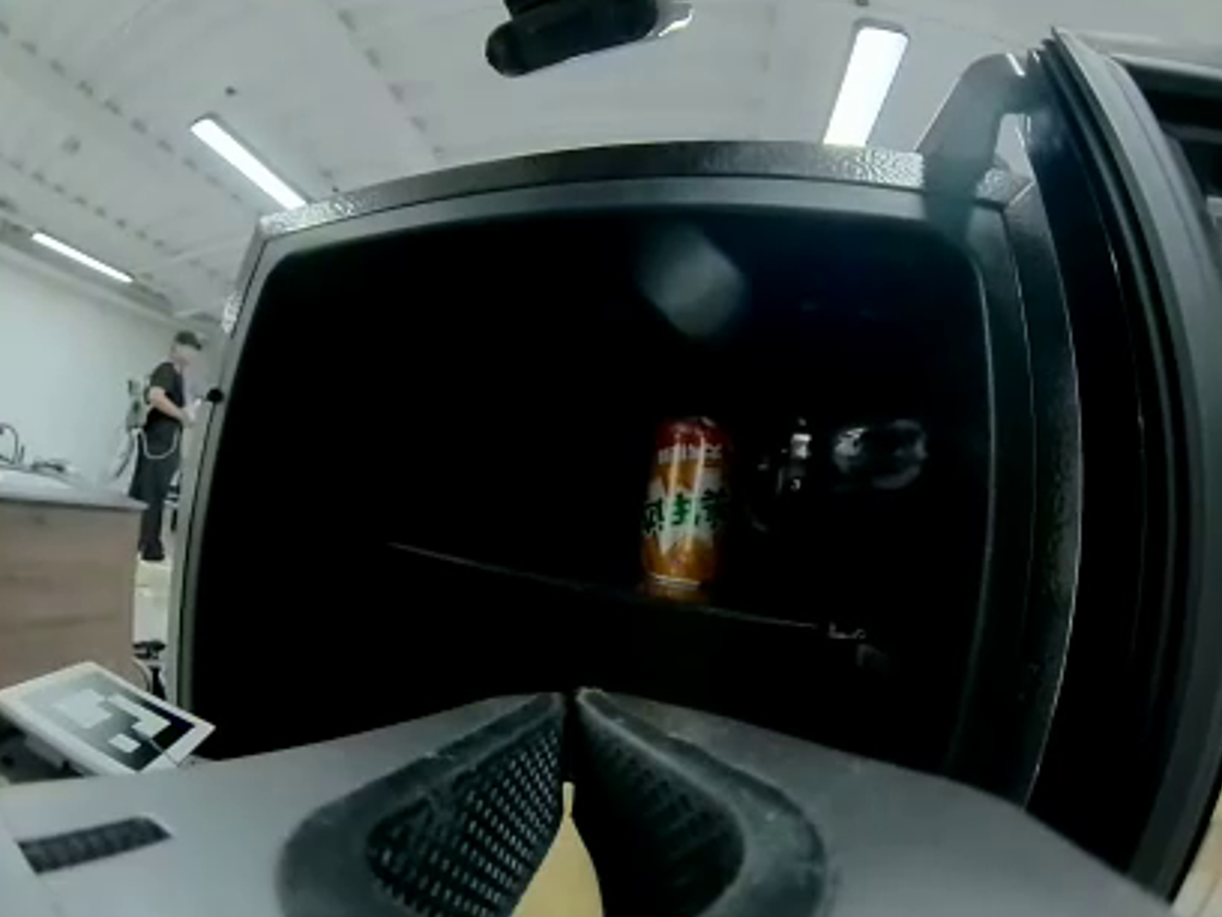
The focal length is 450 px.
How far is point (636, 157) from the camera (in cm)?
15.4
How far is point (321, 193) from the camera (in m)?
3.340
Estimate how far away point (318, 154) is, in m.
2.869
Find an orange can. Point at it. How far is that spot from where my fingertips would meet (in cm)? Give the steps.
Where the fingertips would meet: pixel (539, 670), depth ≈ 10.7 cm
Orange can: pixel (687, 501), depth ≈ 29.0 cm
Ahead = object depth - fingertip depth = 29.0 - 10.7 = 18.3 cm
Right of the fingertips ≈ 8.5 cm
Down from the fingertips ≈ -2.4 cm
Straight-line distance = √(ahead² + right² + down²) = √(18.3² + 8.5² + (-2.4)²) = 20.3 cm
